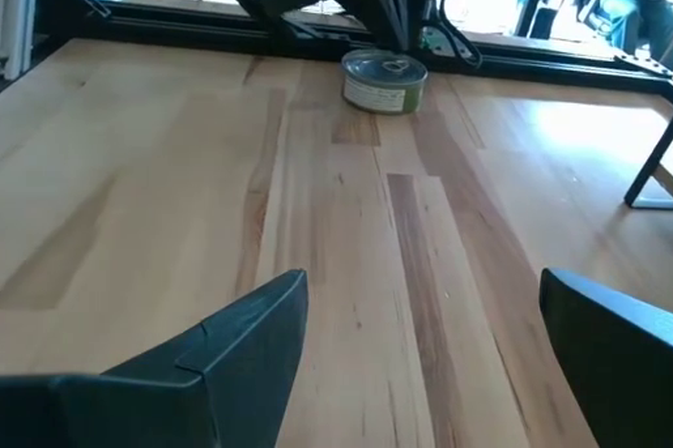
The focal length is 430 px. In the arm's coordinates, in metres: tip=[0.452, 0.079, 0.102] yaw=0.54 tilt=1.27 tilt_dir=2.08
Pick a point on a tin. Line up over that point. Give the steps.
Tin: pixel (384, 81)
Going straight down, the gripper lands: below the picture
Offset right in the picture: about -0.010 m
Offset up in the picture: about 0.318 m
Picture right, in the arm's axes = (cos(yaw), sin(yaw)) = (cos(0.54), sin(0.54)) = (0.858, 0.514)
Picture up, in the arm's axes = (-sin(yaw), cos(yaw)) = (-0.514, 0.858)
Move = offset right * picture right + offset up * picture up = -0.010 * (0.858, 0.514) + 0.318 * (-0.514, 0.858) = (-0.172, 0.268) m
Target = tip + move = (0.452, 0.079) + (-0.172, 0.268) = (0.280, 0.347) m
Distance to move = sqrt((-0.172)^2 + 0.268^2) = 0.318 m
Lined up to begin with (within 0.02 m)? 0.318 >= 0.02, so no
